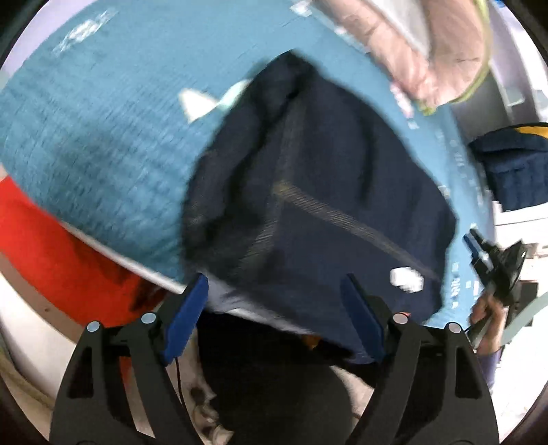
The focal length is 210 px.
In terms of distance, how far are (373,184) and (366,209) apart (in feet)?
0.10

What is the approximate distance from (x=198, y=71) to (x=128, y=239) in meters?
0.18

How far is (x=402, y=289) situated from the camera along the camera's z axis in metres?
0.25

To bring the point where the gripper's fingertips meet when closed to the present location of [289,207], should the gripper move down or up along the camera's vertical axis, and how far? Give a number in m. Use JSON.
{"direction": "up", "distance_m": 0.045}

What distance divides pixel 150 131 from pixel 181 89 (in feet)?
0.18

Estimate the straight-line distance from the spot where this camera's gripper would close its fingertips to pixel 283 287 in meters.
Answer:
0.04

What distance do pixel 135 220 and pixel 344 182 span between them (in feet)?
0.63

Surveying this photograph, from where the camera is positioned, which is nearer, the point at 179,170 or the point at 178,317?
the point at 178,317

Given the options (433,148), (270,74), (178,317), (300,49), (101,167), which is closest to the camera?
(178,317)

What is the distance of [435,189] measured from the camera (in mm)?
329

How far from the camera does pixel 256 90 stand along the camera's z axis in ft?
0.61

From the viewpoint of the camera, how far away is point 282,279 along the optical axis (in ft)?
0.53

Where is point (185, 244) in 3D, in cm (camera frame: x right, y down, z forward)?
(-7.1, 1.9, 15.6)

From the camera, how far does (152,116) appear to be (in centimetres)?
15.1

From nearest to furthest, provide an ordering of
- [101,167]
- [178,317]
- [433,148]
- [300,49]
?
[178,317] < [101,167] < [300,49] < [433,148]

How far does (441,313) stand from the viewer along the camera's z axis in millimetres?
387

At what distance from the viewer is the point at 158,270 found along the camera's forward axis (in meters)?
0.15

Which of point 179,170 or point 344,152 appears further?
point 344,152

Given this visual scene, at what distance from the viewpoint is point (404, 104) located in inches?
15.68

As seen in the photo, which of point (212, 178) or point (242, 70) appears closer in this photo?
point (212, 178)

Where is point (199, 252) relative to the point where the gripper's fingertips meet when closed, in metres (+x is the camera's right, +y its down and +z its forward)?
(-0.057, -0.010, 0.022)

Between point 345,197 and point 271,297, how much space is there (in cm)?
11.8

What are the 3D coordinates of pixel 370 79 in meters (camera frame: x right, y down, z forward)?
(0.204, -0.302, 0.334)

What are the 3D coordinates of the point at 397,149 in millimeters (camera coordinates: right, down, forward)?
(168, -98, 238)

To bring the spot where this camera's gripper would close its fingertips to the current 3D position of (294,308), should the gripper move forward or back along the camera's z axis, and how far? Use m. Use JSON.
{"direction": "forward", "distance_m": 0.038}

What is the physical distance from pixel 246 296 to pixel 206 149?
0.433 feet

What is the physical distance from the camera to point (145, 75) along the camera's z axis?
5.74 inches
